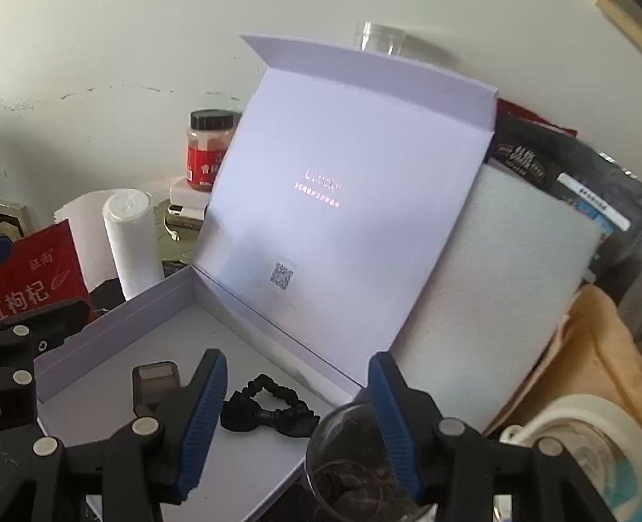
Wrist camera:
camera range to point column 126, row 204	31.2 cm.
the scrunchie at column 270, row 410 range from camera	30.2 cm.
the case at column 152, row 378 distance to camera	27.1 cm.
proximity winner point column 103, row 290 vs point column 123, row 421	Point column 123, row 421.
measured depth of point column 135, row 304	31.7 cm.
